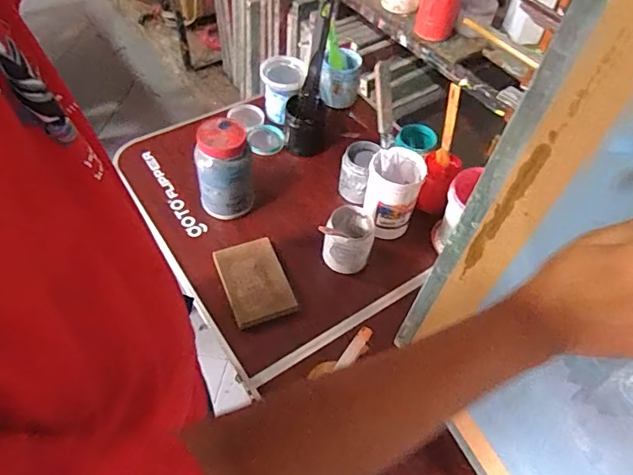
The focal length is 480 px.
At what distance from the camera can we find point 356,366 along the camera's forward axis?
0.338m

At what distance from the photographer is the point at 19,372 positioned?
212 mm

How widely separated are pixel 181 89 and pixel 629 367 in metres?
2.110

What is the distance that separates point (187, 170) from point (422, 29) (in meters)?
0.669

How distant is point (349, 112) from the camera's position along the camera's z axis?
3.736 ft

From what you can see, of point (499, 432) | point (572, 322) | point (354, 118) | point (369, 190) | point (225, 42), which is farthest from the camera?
point (225, 42)

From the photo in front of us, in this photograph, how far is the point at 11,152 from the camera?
0.234 meters

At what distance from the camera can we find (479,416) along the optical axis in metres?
0.577

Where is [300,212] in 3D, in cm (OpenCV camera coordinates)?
(-3.2, -4.9, 93.4)

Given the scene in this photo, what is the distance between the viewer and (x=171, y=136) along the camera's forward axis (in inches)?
39.43

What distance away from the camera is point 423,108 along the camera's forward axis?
133.6 centimetres

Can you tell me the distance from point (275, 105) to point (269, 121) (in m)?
0.049

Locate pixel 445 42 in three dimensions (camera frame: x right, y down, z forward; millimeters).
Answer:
(313, -474, 1175)

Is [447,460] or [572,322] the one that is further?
[447,460]

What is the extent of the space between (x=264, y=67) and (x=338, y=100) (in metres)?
0.189

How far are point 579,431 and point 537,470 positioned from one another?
4.05 inches

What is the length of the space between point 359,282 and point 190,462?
62.0 cm

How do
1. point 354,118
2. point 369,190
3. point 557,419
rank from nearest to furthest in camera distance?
point 557,419 → point 369,190 → point 354,118

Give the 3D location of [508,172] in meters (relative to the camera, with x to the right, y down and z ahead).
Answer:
(0.172, -0.058, 0.431)

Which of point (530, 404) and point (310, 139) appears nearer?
point (530, 404)

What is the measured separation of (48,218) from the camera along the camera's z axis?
0.834ft

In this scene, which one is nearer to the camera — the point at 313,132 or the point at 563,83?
the point at 563,83

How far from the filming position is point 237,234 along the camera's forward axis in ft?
2.951
